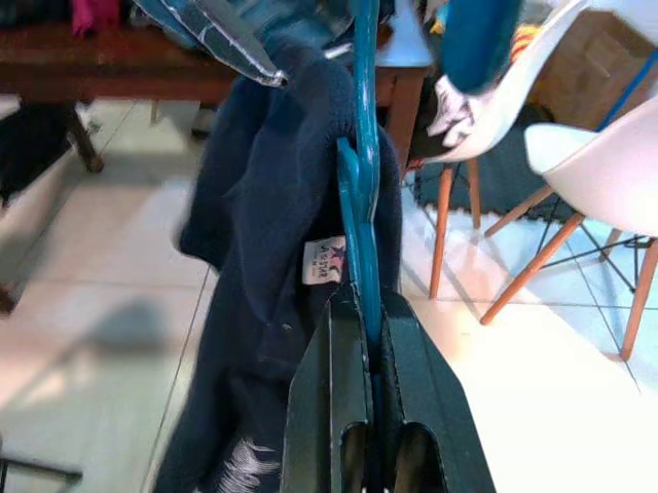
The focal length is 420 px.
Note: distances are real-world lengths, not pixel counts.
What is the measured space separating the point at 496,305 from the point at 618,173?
0.44 metres

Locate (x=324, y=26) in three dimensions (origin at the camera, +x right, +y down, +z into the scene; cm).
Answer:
(-0.6, -33.5, 64.4)

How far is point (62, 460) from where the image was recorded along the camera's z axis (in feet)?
2.82

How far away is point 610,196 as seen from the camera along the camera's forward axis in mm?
775

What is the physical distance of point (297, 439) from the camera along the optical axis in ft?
0.21

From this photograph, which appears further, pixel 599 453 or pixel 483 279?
pixel 483 279

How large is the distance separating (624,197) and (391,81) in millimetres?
492

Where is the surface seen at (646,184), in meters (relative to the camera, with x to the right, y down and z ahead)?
(0.556, -0.099, 0.721)

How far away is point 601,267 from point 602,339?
26.8 cm

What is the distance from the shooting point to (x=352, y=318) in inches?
3.23

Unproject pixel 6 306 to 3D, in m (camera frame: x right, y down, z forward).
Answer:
(-0.834, 0.171, 1.074)

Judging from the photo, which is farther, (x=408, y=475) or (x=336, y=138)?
(x=336, y=138)

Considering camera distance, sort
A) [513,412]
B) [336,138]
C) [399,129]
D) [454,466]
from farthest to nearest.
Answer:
1. [513,412]
2. [399,129]
3. [336,138]
4. [454,466]

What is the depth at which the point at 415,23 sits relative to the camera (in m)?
0.75

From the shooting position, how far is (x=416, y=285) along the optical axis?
1.16 m

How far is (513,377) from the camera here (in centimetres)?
98.8

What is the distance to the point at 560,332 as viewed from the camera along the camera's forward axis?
3.537 ft

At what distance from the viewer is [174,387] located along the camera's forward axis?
95.5 centimetres

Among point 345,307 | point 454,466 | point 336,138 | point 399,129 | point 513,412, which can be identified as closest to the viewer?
point 454,466

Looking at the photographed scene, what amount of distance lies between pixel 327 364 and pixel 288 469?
0.71 inches

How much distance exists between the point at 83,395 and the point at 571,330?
1212 millimetres

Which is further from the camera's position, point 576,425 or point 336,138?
point 576,425

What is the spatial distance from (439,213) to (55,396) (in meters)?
0.99
